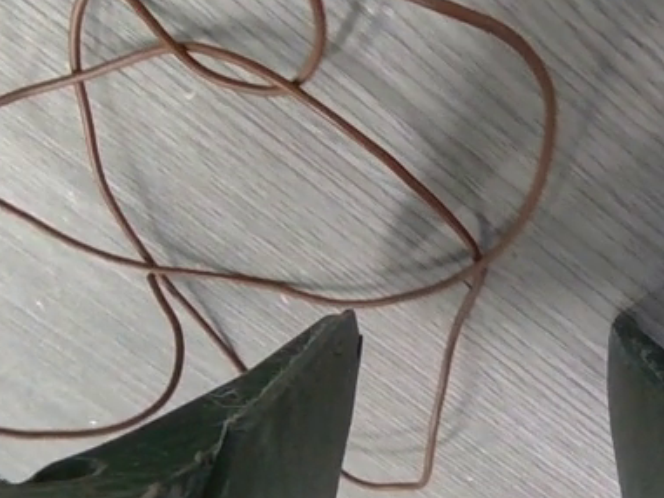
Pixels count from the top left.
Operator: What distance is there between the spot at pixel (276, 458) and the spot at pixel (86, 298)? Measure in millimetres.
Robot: They're about 138 millimetres apart.
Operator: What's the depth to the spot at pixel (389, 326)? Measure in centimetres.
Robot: Estimated at 17.2 centimetres.
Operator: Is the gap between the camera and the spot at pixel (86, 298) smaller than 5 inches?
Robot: no
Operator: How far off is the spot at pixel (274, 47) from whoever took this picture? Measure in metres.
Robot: It's roughly 0.136 metres from the lens.
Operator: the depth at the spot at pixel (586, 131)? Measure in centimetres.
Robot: Maybe 11.7 centimetres.
